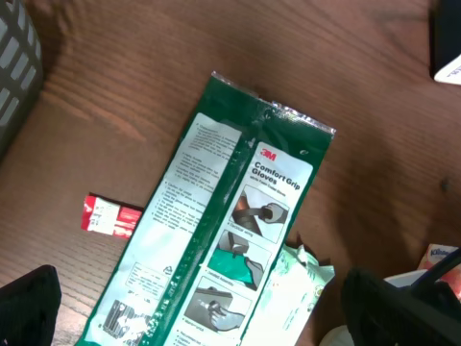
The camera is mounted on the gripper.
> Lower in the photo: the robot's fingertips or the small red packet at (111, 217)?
the robot's fingertips
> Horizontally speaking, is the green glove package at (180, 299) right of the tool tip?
no
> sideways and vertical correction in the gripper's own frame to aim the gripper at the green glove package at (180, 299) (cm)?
1.6 cm left and 15.5 cm down
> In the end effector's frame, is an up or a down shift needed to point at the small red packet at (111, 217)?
down
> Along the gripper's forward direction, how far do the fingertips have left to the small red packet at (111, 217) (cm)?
18.3 cm
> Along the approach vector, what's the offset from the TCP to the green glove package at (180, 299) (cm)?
13.3 cm
